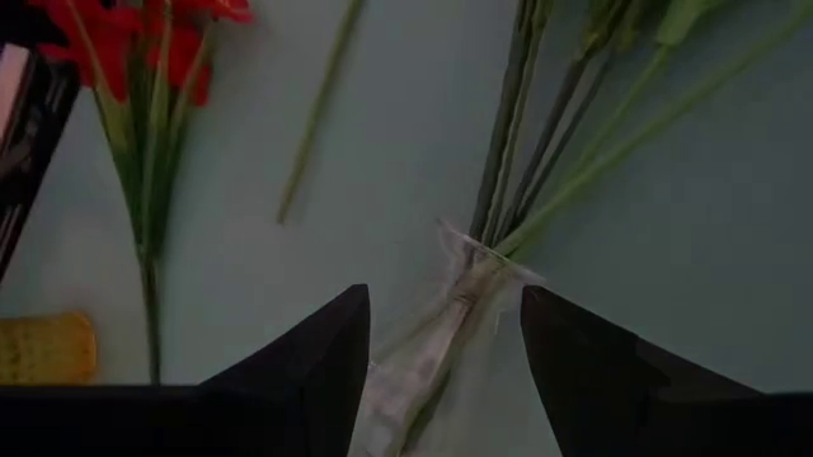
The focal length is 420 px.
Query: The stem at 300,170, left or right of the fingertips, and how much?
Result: Left 6.4 cm.
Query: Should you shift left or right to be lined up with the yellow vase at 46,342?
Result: Left.
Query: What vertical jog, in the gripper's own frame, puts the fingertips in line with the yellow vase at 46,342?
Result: Down 11.8 cm.
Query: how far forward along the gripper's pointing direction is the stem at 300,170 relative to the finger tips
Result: About 10.0 cm.
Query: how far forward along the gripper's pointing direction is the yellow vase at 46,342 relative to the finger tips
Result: About 14.5 cm.
